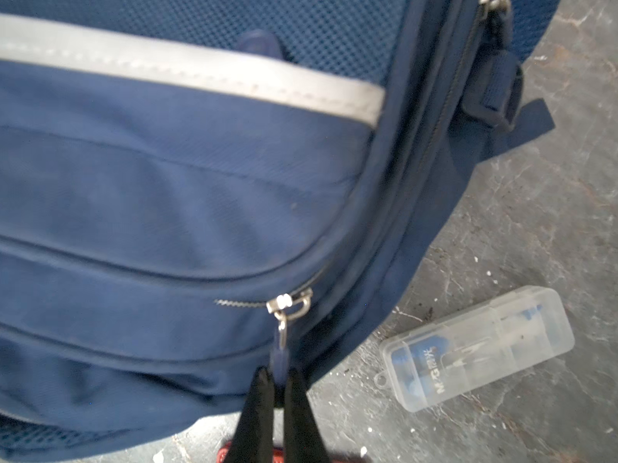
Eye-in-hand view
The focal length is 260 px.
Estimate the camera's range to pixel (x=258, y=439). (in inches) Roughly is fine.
2 inches
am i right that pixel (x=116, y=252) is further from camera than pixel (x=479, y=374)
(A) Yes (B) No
(B)
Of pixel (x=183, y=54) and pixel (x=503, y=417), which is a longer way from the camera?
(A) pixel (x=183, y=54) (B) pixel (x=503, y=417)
(B)
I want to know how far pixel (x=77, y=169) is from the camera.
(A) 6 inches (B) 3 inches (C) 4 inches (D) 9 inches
(B)
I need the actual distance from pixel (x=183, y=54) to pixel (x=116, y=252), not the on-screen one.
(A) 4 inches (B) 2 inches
(B)
